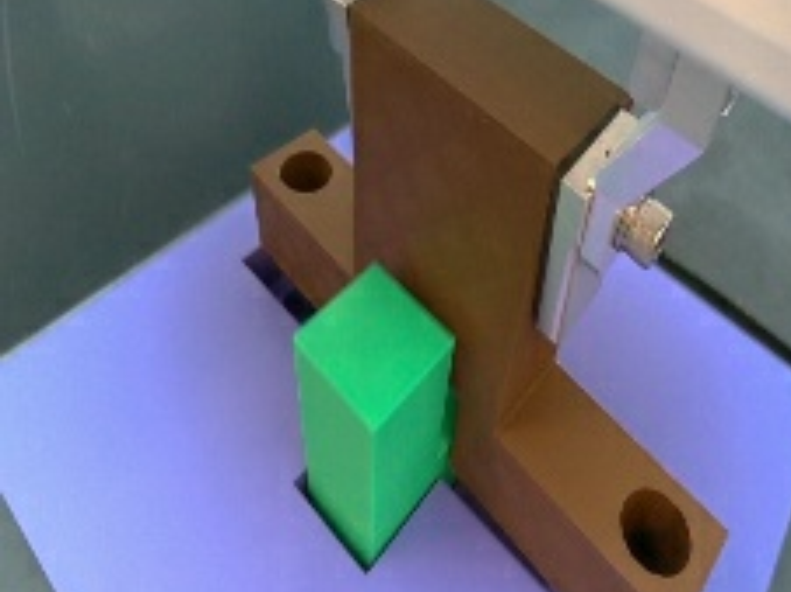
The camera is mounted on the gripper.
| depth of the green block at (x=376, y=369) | 14 cm |
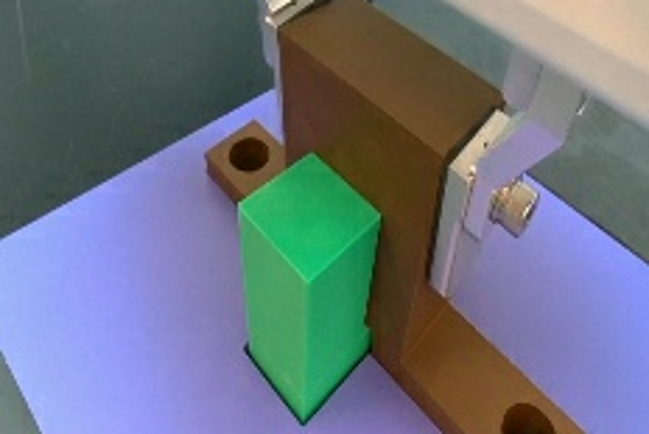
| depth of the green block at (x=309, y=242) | 12 cm |
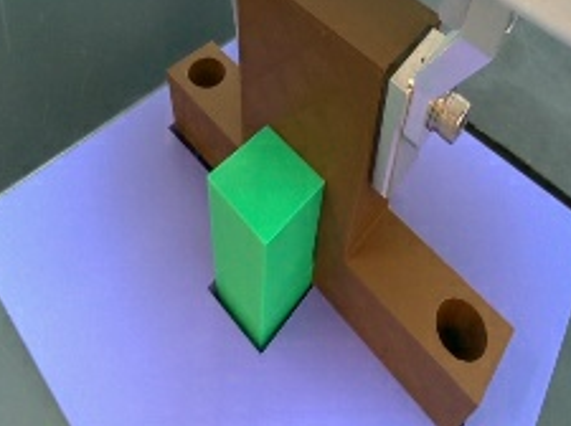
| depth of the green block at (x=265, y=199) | 14 cm |
